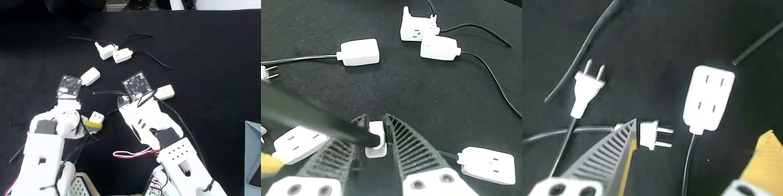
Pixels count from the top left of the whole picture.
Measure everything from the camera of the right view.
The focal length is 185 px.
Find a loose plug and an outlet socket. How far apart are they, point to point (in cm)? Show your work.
Loose plug: pixel (651, 136), depth ≈ 16.2 cm
Outlet socket: pixel (709, 96), depth ≈ 14.5 cm
Gap in the image plane ≈ 5.7 cm
Depth gap = 16.2 - 14.5 = 1.7 cm
Total distance = √(gap in the image plane² + depth gap²) = √(5.7² + 1.7²) = 5.9 cm
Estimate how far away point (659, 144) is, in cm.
16.9
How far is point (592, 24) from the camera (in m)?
0.17
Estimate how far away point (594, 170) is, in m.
0.08
